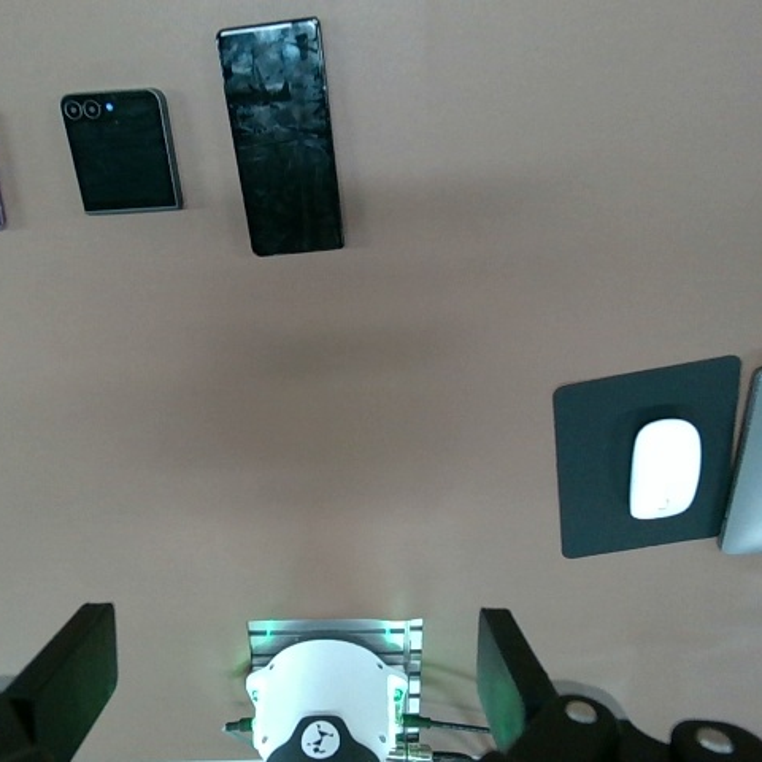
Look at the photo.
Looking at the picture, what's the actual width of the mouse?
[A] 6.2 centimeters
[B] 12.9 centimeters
A
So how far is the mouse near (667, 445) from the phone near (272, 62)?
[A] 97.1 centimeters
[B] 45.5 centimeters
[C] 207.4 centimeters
B
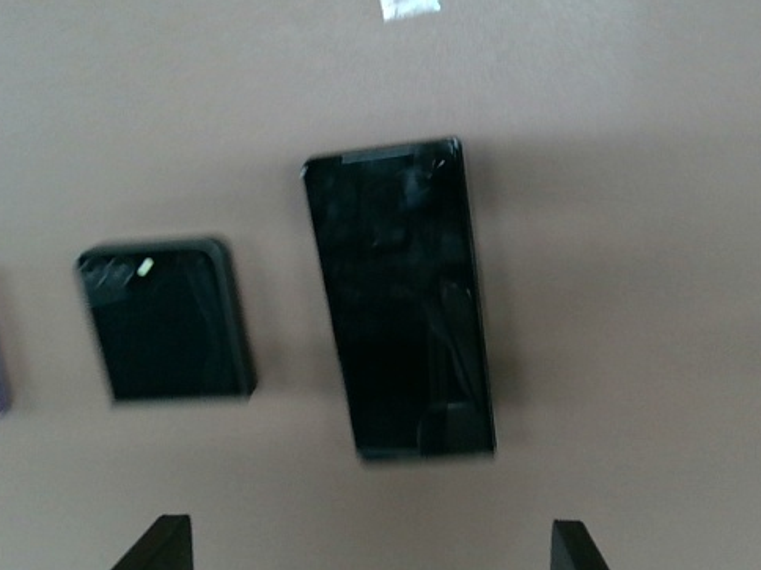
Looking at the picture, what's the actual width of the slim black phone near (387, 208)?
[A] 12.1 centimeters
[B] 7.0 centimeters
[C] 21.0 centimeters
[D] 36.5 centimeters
B
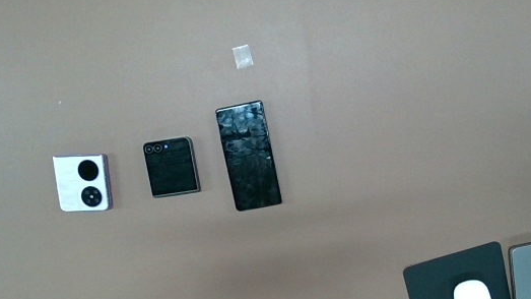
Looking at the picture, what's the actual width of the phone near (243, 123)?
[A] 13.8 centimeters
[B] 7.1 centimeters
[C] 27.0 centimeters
B
